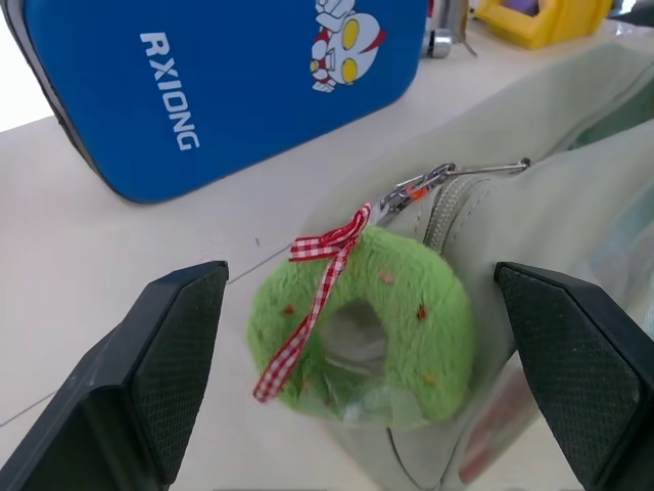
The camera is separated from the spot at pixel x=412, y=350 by 94 mm.
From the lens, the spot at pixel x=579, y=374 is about 69 mm away.
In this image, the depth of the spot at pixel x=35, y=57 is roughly 250 mm.
